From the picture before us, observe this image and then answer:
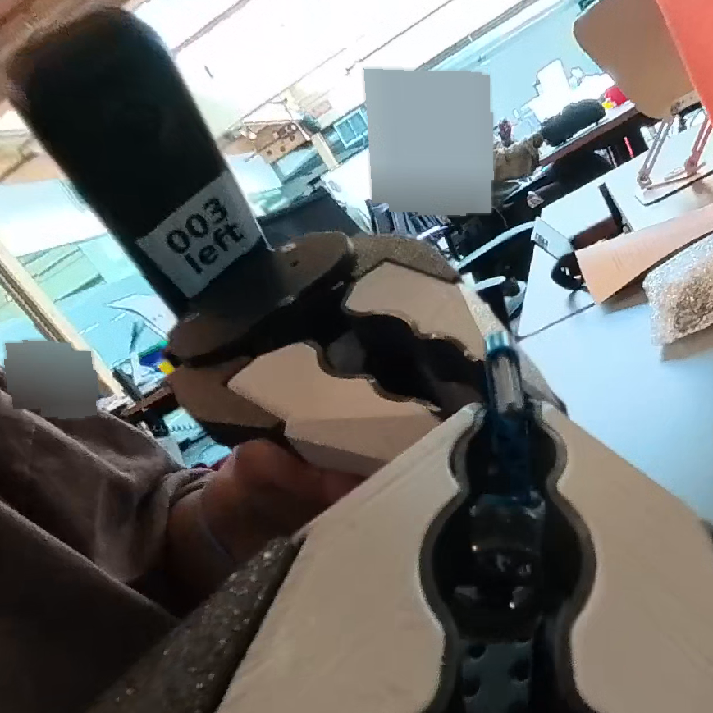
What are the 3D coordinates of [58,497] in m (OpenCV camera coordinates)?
(-0.153, 0.081, 0.395)

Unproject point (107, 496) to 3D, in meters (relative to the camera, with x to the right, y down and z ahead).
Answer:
(-0.136, 0.085, 0.413)

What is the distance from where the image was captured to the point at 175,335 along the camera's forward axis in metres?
0.252

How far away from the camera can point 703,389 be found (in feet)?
1.329

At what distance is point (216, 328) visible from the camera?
24.2 cm

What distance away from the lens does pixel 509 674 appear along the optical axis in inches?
9.64

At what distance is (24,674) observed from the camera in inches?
12.22

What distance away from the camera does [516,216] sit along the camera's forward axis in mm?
3141

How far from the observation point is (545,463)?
119 mm

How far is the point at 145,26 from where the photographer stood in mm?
225

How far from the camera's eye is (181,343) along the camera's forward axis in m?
0.246
